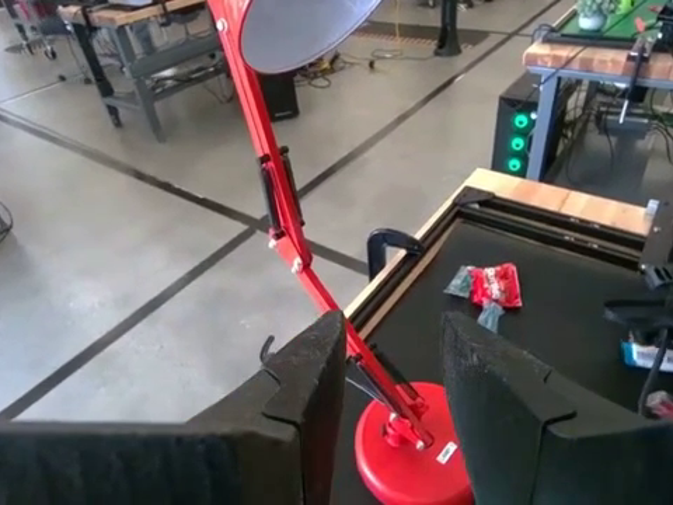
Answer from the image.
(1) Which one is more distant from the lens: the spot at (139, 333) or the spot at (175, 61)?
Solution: the spot at (175, 61)
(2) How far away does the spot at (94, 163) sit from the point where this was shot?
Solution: about 3.26 metres
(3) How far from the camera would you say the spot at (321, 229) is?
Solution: about 2.35 metres
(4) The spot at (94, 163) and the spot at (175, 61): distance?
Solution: about 0.94 metres
